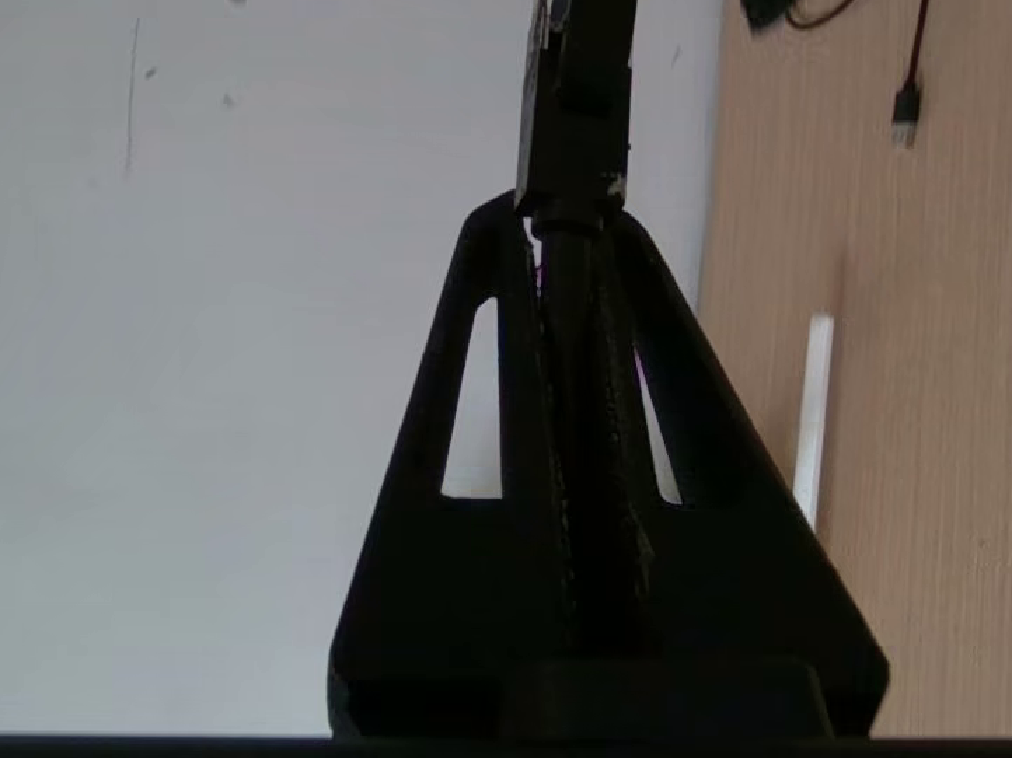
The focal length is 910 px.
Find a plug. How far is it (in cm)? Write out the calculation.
Location: (910, 90)
Endpoints: (900, 147), (911, 80)
Apparent size = √((911 − 900)² + (147 − 80)²) = 68 px
Real size ≈ 3.3 cm
Distance = focal length × real size / apparent size = 910 × 3.3 / 68 = 44.2 cm
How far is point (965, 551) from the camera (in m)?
0.37
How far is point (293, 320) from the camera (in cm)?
53.9
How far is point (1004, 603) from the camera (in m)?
0.35
